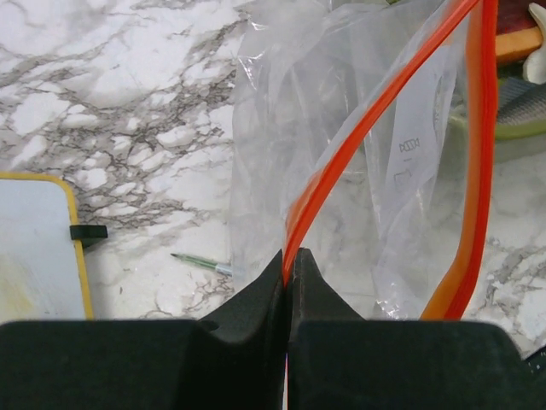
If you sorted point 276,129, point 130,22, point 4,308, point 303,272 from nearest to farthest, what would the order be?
1. point 303,272
2. point 276,129
3. point 4,308
4. point 130,22

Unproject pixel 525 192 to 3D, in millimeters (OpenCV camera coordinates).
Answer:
(283, -14, 384)

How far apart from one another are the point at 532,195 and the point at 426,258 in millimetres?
149

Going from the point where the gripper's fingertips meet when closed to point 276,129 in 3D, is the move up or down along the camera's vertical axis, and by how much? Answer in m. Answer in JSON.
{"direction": "up", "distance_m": 0.075}

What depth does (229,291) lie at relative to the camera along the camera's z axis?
1.185 ft

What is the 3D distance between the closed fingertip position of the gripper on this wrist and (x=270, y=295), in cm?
5.4

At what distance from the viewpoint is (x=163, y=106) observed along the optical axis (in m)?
0.413

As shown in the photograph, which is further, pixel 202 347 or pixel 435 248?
pixel 435 248

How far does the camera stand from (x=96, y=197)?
38.7cm

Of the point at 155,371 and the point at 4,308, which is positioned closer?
the point at 155,371

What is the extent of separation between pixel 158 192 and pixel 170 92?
114mm

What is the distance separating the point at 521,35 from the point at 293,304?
1.438ft

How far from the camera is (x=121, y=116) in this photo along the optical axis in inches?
16.12

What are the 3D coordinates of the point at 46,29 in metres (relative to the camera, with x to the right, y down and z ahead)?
(-0.250, -0.195, 0.438)

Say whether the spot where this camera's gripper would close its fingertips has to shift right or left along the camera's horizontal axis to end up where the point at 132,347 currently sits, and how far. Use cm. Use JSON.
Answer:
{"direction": "left", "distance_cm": 2.1}

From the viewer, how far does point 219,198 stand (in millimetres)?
385

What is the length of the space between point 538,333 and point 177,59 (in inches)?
19.10

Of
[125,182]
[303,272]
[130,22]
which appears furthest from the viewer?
[130,22]

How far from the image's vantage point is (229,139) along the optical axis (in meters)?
0.402

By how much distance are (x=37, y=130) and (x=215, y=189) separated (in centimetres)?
19.5

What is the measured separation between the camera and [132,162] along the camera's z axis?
0.396 m

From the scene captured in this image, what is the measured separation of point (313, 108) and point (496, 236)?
0.849ft

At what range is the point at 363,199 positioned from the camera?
1.259 ft

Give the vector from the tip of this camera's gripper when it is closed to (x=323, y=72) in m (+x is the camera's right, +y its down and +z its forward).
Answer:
(0.028, -0.114, 0.112)

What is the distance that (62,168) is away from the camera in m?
0.395

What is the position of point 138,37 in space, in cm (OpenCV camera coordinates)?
(-15.0, -19.0, 43.5)

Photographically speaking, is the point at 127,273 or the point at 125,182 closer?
the point at 127,273
